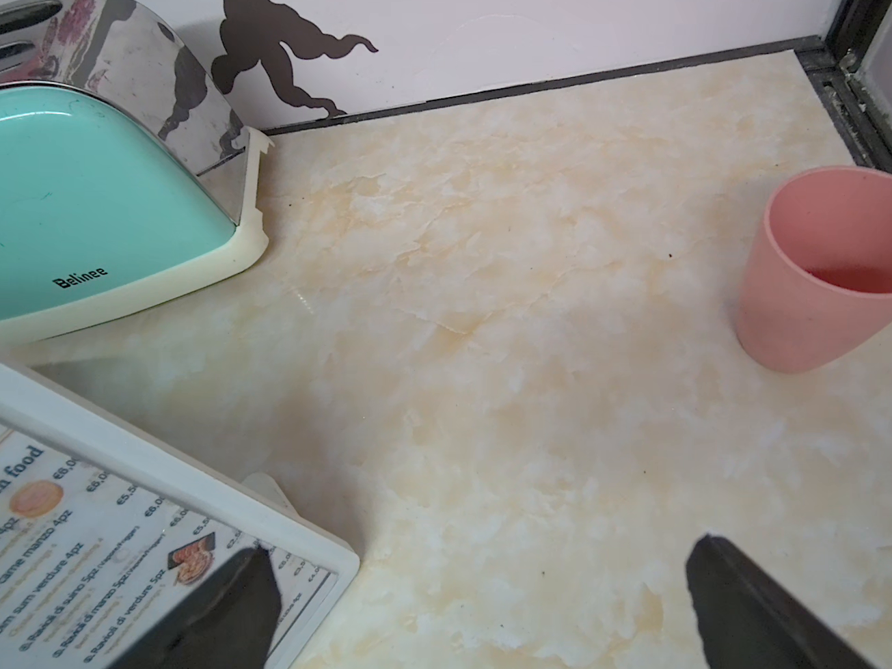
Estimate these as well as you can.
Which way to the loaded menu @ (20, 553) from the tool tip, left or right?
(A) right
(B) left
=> B
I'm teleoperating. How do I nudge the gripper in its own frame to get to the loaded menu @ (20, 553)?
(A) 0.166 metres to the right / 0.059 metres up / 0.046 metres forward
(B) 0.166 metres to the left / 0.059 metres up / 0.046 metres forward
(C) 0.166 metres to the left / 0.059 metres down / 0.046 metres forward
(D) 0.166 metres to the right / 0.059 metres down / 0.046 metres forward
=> C
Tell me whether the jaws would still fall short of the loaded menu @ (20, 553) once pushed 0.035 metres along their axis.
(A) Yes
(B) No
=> A
